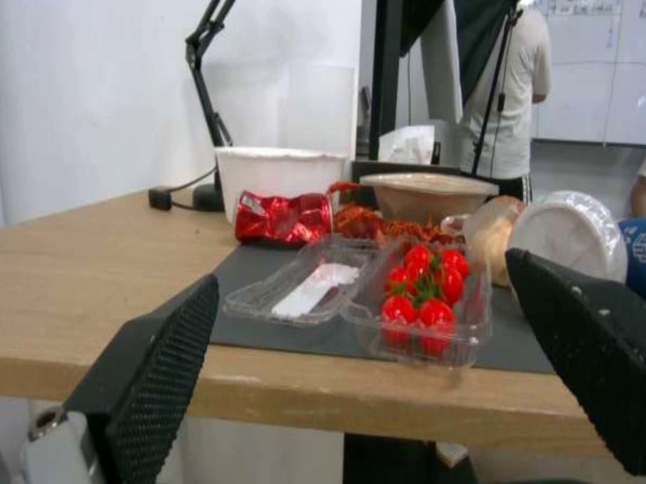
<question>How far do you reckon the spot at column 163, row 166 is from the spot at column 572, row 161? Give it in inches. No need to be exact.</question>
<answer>120 in</answer>
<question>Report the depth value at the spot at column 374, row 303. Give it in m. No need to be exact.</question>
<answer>0.27 m</answer>
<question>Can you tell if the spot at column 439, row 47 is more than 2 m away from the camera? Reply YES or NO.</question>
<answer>NO</answer>
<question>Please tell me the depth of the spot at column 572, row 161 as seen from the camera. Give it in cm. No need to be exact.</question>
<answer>272 cm</answer>
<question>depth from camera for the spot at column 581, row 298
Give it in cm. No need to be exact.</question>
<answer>8 cm</answer>
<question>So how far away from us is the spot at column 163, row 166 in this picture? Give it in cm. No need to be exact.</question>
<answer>85 cm</answer>
